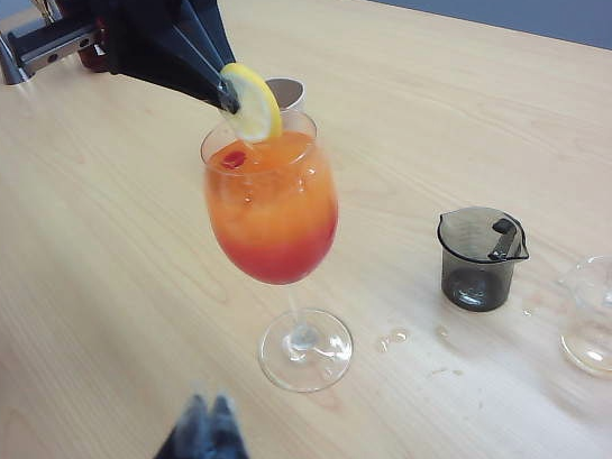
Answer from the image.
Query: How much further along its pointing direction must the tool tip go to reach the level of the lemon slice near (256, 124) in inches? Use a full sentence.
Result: Looking down the gripper's axis, the fingertips are behind the lemon slice near (256, 124) by 8.3in.
